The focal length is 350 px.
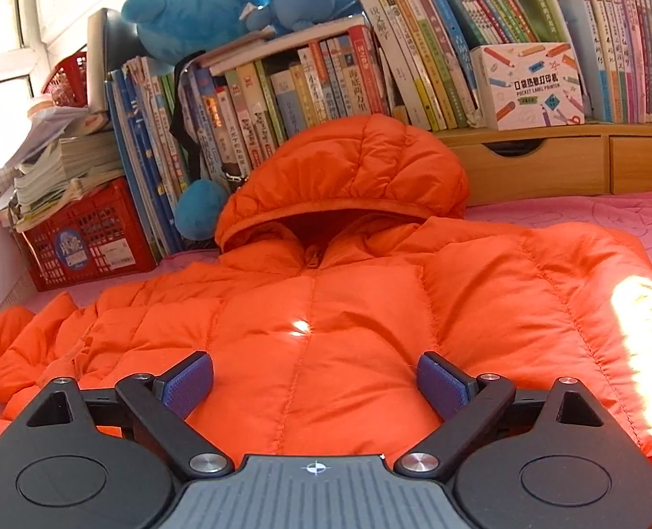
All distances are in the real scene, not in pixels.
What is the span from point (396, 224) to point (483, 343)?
0.490 ft

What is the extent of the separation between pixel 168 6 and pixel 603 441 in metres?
0.520

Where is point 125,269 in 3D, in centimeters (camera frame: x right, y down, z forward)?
(-30.5, 0.7, 48.8)

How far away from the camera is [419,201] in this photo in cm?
26.6

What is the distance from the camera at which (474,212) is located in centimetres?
35.9

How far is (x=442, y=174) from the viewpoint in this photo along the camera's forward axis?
26.8 centimetres

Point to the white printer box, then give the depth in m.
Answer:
[534, 85], 0.297 m

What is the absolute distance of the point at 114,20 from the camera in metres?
0.350

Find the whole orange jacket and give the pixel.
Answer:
(355, 316)

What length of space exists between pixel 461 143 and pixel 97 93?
1.522 ft

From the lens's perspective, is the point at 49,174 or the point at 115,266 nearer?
the point at 49,174

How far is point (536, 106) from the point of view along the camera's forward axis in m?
0.306

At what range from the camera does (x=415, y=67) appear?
14.88 inches

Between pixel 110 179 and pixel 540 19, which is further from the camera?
pixel 110 179

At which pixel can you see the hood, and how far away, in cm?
(355, 172), 27.8 cm

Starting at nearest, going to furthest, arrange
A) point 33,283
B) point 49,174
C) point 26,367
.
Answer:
point 26,367 → point 49,174 → point 33,283

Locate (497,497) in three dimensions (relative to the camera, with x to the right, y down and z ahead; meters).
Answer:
(0.028, 0.037, 0.044)

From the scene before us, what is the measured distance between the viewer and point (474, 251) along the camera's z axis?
0.647ft

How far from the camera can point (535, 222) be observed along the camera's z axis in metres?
0.311

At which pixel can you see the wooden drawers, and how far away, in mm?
(543,162), 327 mm

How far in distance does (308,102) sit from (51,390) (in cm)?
41.2
